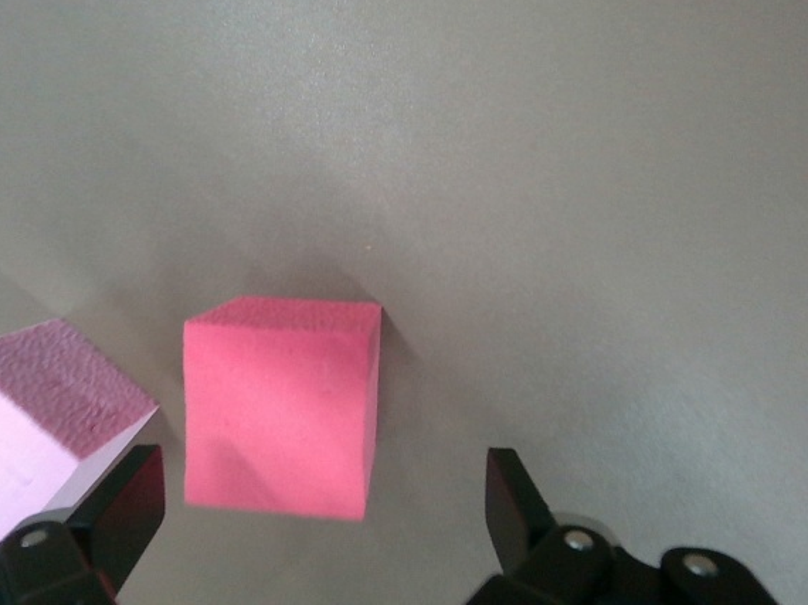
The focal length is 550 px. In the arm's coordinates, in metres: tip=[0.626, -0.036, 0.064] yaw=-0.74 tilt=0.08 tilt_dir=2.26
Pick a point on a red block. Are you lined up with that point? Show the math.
Red block: at (278, 404)
Going straight down, the gripper lands at: (329, 464)
Error right in the image ≈ -0.016 m
Error up in the image ≈ 0.019 m
Image right, in the arm's axes = (cos(yaw), sin(yaw)) = (cos(-0.74), sin(-0.74)) = (0.738, -0.674)
Image up, in the arm's axes = (-sin(yaw), cos(yaw)) = (0.674, 0.738)
Move = error right × image right + error up × image up = -0.016 × (0.738, -0.674) + 0.019 × (0.674, 0.738) = (0.001, 0.025) m
New position = tip + move = (0.626, -0.036) + (0.001, 0.025) = (0.627, -0.011) m
Distance to move = √(0.001² + 0.025²) = 0.025 m
Lined up (within 0.02 m)? 0.025 ≥ 0.02, so no
